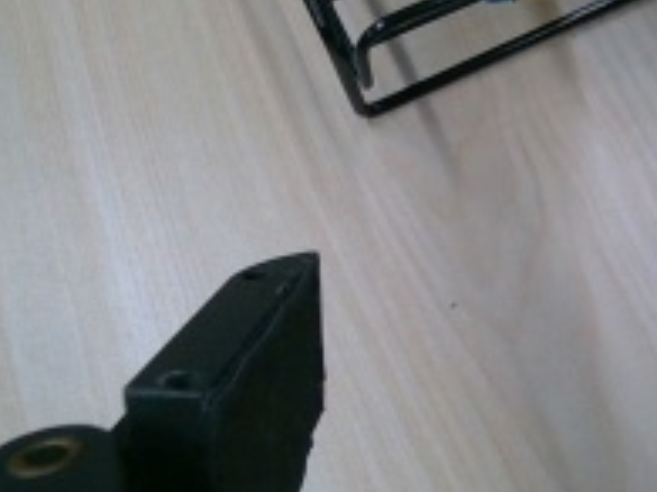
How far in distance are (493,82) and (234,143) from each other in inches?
3.15

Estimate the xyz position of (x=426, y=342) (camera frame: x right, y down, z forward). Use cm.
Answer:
(2.7, 2.6, 19.5)

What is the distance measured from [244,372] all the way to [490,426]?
0.123m

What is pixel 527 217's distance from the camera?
0.199m

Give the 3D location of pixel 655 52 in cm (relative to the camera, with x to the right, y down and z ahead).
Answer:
(9.8, -5.9, 20.6)

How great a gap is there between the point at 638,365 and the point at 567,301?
0.082ft

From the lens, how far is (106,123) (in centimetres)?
24.3

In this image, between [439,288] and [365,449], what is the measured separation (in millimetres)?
47

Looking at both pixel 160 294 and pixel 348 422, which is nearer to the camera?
pixel 348 422

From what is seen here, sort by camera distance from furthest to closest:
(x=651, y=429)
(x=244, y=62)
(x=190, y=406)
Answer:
1. (x=244, y=62)
2. (x=651, y=429)
3. (x=190, y=406)

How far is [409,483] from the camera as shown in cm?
18.5

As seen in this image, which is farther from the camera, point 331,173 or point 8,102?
point 8,102

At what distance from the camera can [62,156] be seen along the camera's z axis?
0.242m

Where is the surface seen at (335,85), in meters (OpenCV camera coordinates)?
(0.003, -0.049, 0.228)

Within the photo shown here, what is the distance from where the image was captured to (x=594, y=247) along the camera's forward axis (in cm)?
19.2

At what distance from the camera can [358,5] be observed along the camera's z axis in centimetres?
23.5

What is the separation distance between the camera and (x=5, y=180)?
244mm

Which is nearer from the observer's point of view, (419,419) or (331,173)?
(419,419)

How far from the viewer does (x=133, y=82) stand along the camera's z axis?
24.6 centimetres

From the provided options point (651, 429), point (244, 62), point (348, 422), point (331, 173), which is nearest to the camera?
point (651, 429)

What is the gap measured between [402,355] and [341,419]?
0.023 meters

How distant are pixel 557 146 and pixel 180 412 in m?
0.161

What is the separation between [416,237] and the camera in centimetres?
20.6
